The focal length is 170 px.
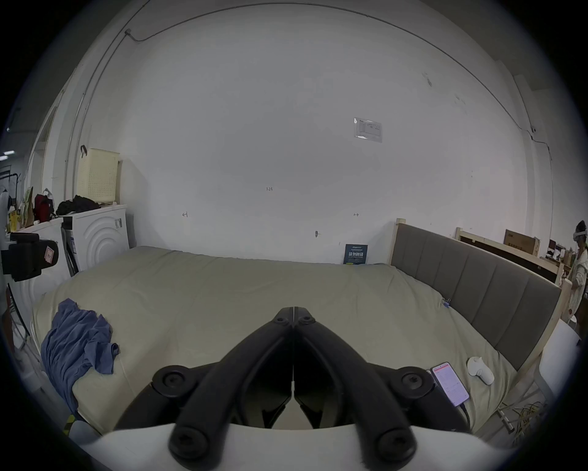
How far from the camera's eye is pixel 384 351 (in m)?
0.413

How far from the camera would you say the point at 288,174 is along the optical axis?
44.56 inches

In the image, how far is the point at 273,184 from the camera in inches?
45.10

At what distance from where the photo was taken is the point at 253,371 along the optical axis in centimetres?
5.3

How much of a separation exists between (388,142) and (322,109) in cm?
55.8

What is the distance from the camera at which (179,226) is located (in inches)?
46.75

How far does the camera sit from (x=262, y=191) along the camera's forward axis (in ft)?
3.782

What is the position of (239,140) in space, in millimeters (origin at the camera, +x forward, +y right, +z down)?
(1072, -382, -667)

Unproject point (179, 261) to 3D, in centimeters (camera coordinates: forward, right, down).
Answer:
(94.7, -73.0, 16.2)

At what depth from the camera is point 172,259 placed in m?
0.954

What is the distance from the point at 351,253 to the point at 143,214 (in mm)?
1804

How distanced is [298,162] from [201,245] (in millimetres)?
946

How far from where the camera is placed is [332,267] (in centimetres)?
108.9

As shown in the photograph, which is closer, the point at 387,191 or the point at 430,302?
the point at 430,302

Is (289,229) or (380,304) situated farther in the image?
(289,229)

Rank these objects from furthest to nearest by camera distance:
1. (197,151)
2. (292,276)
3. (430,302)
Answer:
1. (197,151)
2. (292,276)
3. (430,302)

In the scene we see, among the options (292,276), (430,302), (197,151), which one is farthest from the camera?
(197,151)

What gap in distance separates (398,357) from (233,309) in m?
0.591

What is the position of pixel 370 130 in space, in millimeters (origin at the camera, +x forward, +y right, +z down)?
(1063, 571, -786)

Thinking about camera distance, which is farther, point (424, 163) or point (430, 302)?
point (424, 163)

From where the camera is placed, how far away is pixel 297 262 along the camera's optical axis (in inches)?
49.57

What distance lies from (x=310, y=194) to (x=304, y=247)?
0.374m

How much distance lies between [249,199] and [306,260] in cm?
59.6
